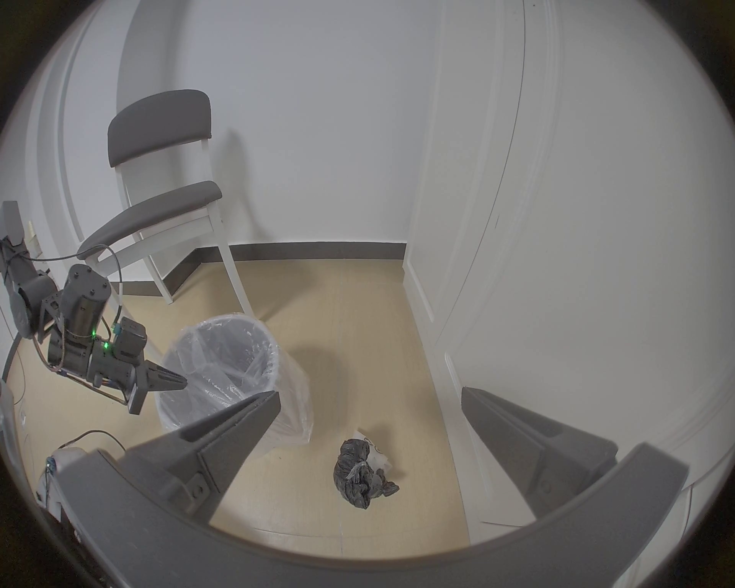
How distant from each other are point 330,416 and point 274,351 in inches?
9.96

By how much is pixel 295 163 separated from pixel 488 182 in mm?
718

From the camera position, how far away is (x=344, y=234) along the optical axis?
0.896 m

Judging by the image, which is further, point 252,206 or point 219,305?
point 252,206

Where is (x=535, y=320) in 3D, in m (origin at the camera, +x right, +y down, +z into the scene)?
(0.199, 0.029, 0.191)

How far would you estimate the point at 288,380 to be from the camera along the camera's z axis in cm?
28.1

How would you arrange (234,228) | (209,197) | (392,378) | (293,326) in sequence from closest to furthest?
(209,197), (392,378), (293,326), (234,228)

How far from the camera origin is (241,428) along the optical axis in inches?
2.16

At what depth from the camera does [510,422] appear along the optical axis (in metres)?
0.053

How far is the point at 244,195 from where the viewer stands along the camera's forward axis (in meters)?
0.723

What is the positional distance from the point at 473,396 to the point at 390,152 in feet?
2.798

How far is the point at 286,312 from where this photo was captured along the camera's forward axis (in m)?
0.680

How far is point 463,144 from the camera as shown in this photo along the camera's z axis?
12.11 inches

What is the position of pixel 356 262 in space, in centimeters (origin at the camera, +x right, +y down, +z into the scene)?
(-5.3, -16.1, 95.9)

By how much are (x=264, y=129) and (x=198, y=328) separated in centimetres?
75.1

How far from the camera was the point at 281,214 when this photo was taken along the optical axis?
801 mm

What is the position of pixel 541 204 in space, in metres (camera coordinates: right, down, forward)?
(0.201, -0.105, 0.169)

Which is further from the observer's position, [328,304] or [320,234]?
[320,234]

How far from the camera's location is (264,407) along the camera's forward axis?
73 millimetres

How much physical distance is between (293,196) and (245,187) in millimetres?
223

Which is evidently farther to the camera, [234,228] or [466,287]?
[234,228]

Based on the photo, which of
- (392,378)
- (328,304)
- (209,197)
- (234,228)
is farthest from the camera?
(234,228)

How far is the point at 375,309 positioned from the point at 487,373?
1.578ft
